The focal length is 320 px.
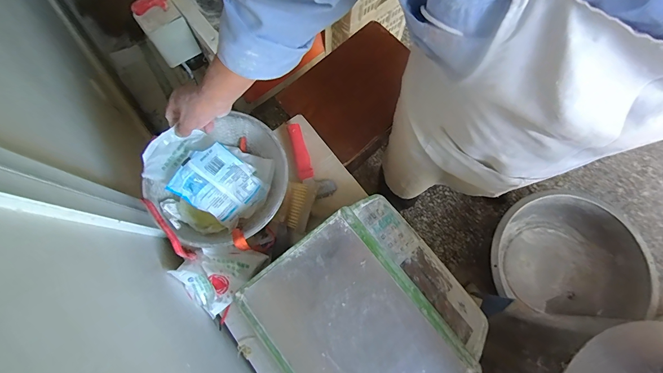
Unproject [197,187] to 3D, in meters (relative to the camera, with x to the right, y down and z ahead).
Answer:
(-0.234, 0.002, 0.564)

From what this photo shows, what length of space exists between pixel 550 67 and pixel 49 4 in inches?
69.36

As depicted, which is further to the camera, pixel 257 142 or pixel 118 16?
pixel 118 16

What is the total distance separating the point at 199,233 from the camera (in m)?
0.586

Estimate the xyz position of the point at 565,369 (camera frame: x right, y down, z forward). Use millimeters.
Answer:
(344, 270, 475)

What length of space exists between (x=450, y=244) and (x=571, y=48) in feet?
3.771

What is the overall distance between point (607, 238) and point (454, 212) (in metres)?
0.585

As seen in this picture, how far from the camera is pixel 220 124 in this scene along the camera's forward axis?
0.633m

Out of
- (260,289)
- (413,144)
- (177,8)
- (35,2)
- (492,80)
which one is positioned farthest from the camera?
(35,2)

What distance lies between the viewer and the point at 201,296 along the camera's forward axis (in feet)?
1.914

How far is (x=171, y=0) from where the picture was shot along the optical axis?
2.557ft

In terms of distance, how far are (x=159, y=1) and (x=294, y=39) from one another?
583mm

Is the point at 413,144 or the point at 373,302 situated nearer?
the point at 373,302

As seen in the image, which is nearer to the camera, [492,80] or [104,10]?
[492,80]

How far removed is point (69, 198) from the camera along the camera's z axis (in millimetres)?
424

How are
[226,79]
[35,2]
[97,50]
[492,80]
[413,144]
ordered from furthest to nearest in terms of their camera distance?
[97,50]
[35,2]
[413,144]
[226,79]
[492,80]

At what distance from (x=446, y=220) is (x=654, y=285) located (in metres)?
0.709

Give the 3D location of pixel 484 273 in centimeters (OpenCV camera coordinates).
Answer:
(56.7, 32.4, 120.2)

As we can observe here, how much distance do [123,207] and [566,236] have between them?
1463mm

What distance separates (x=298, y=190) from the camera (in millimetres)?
647

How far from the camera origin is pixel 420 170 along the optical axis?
2.318 feet

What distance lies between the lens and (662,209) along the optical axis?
1259 mm

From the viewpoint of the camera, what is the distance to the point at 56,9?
4.240 feet
